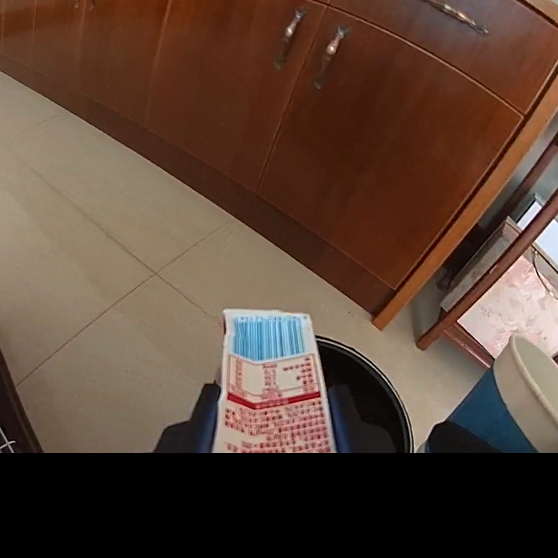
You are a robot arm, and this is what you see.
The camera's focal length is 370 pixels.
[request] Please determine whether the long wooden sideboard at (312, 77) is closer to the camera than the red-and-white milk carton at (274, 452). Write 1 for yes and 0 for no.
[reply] 0
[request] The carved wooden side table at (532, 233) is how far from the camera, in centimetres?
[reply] The range from the camera to the carved wooden side table at (532, 233) is 55.6 centimetres.
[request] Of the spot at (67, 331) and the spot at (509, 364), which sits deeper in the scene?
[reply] Out of the spot at (67, 331) and the spot at (509, 364), the one further from the camera is the spot at (67, 331).
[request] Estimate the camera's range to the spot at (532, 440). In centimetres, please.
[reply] The spot at (532, 440) is at a depth of 10.1 centimetres.
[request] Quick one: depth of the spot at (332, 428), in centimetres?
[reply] The spot at (332, 428) lies at roughly 8.8 centimetres from the camera.
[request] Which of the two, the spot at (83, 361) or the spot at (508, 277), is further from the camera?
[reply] Of the pair the spot at (83, 361) and the spot at (508, 277), the one farther out is the spot at (508, 277).
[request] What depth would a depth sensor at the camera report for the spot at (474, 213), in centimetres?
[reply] In camera coordinates, the spot at (474, 213) has a depth of 58.8 centimetres.
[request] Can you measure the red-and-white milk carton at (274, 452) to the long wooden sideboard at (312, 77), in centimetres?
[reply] In the real scene, the red-and-white milk carton at (274, 452) and the long wooden sideboard at (312, 77) are separated by 67.2 centimetres, point to point.
